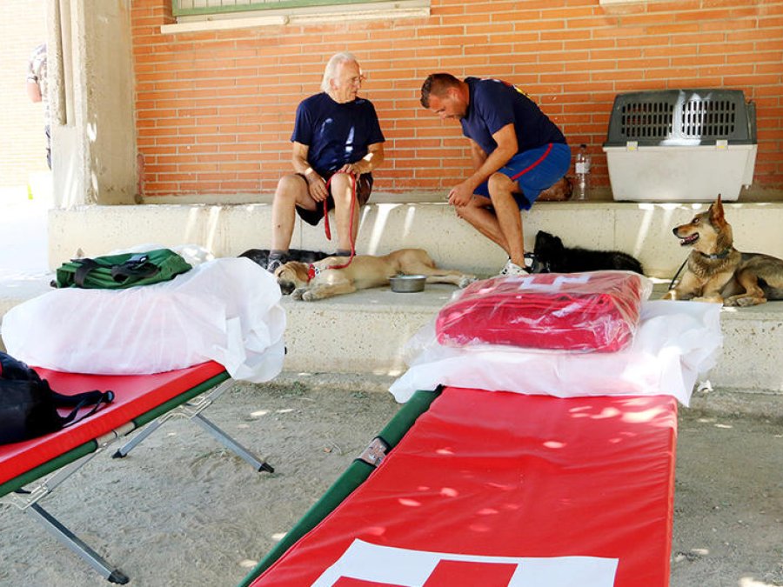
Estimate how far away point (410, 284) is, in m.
5.508
